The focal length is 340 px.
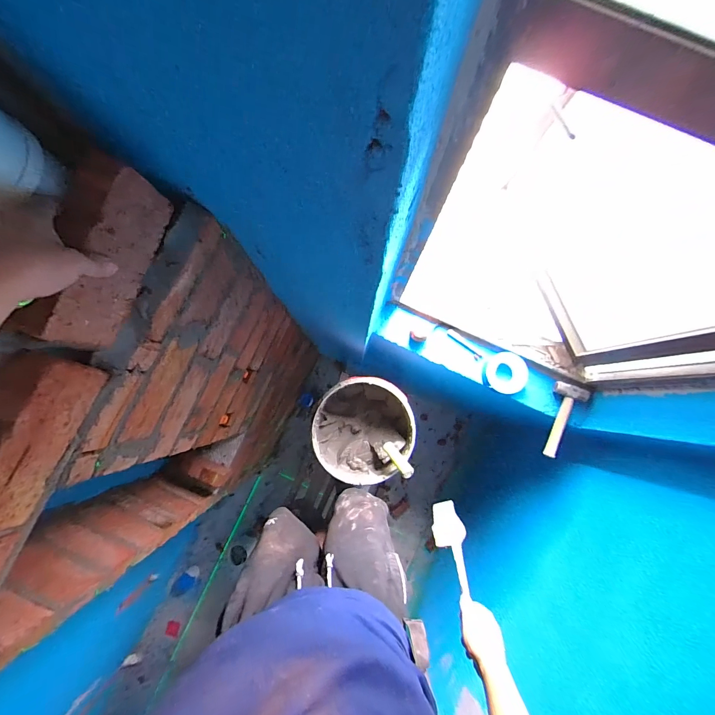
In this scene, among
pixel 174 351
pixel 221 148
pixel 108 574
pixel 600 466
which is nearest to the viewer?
pixel 221 148

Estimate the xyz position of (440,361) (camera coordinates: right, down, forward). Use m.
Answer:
(0.280, 0.013, 1.149)

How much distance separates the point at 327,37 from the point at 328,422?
960mm

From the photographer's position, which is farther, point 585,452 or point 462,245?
point 462,245

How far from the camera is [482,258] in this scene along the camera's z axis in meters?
1.409

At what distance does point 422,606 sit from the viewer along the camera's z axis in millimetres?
1761

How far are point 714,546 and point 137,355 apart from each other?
1.334m

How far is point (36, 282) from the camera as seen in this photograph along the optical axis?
0.320 meters

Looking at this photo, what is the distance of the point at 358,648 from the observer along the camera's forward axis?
1.229ft

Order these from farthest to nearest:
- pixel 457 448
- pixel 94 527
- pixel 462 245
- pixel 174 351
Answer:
pixel 457 448
pixel 462 245
pixel 94 527
pixel 174 351

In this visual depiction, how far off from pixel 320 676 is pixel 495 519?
1.573m

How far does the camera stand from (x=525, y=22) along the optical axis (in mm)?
299

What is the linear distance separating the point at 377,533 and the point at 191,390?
50.7cm

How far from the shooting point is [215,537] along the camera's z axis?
200.3cm

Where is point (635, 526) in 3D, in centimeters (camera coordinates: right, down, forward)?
(84.5, 51.3, 104.3)

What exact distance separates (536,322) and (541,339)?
0.067m

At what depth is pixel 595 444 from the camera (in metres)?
1.085

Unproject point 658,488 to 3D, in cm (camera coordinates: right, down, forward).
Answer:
(80.8, 35.3, 92.0)

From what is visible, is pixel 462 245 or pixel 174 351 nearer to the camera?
pixel 174 351

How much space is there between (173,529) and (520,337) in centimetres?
133.3

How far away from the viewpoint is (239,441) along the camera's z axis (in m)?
1.297

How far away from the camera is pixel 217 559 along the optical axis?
197.1 centimetres

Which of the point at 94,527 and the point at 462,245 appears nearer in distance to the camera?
the point at 94,527
